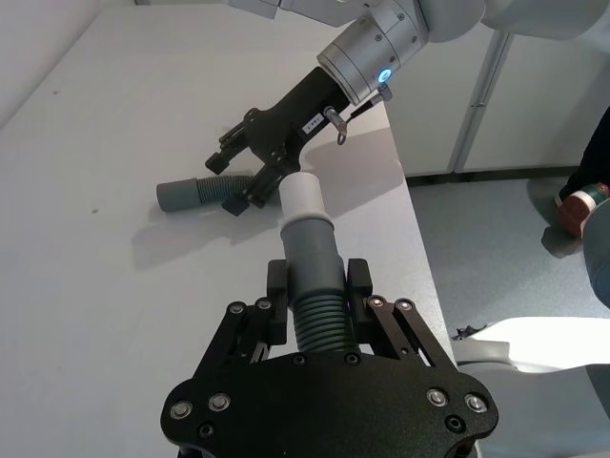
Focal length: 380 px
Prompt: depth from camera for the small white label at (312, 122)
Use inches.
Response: 12.5 in

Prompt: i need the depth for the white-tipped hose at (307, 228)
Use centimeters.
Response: 18.0 cm

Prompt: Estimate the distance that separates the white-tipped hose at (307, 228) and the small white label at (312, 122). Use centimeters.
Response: 16.3 cm

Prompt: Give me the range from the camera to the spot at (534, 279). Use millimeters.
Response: 1010 mm

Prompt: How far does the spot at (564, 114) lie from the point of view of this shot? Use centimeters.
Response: 104.6 cm

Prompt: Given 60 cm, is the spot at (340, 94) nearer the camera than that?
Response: Yes

